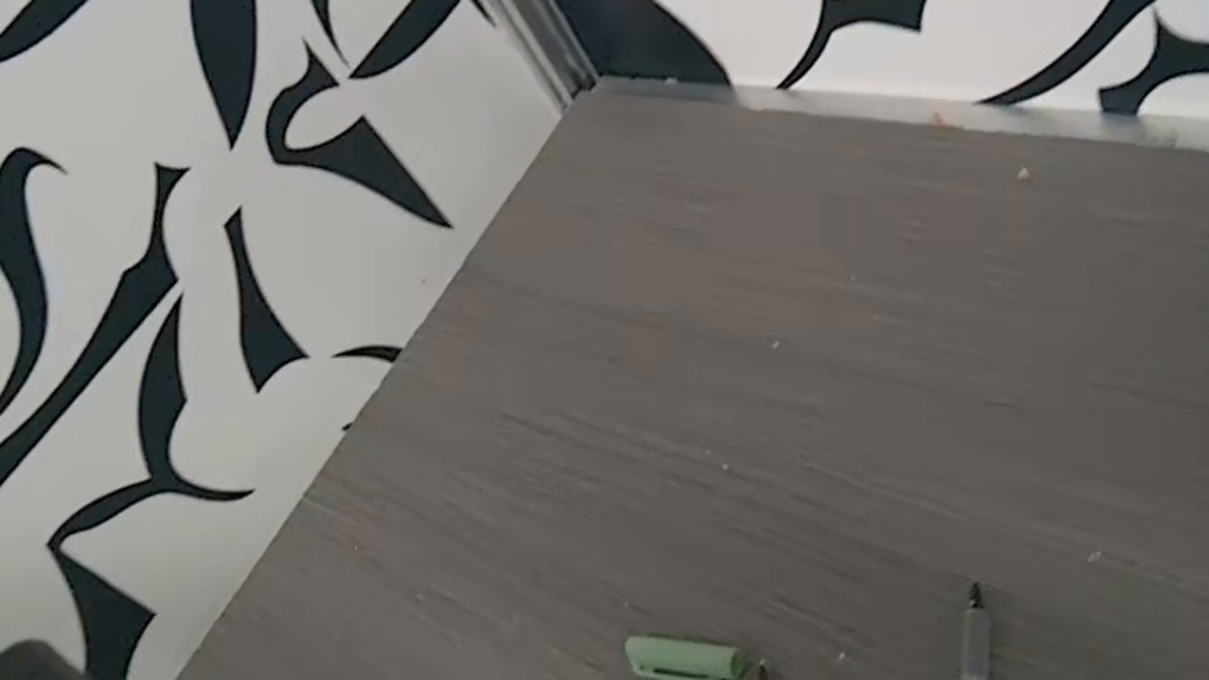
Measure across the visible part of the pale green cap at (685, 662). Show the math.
Actual span ~ 6.1 cm
Edge pixels: (624, 653), (749, 672)
Apparent span = sqrt((749 - 624)**2 + (672 - 653)**2) = 126 px
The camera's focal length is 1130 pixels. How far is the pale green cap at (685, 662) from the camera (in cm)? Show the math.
Depth = focal length * actual span / apparent span = 1130 * 6.1 / 126 = 54.7 cm
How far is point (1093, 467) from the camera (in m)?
0.49
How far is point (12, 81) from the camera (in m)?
0.63
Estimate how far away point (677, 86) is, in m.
0.83
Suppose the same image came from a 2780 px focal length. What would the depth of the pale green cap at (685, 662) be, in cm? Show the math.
Depth = focal length * actual span / apparent span = 2780 * 6.1 / 126 = 134.6 cm
